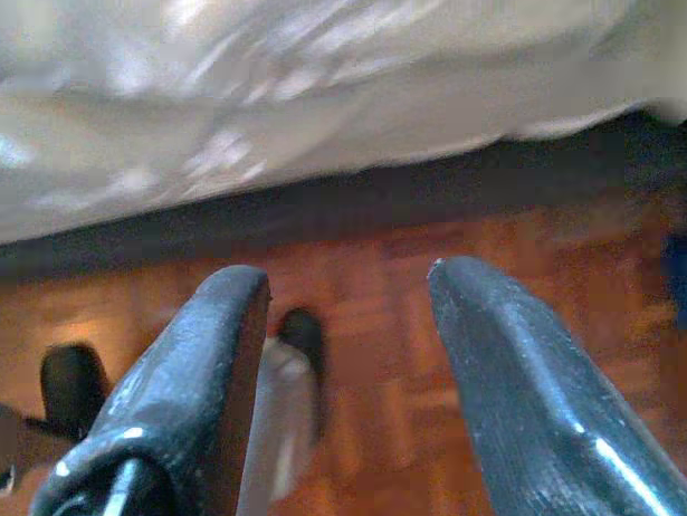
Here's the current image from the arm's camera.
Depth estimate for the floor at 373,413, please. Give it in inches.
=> 27.8
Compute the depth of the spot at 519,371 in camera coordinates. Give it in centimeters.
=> 6.3
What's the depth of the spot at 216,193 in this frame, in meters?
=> 0.384
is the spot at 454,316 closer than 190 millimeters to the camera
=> Yes
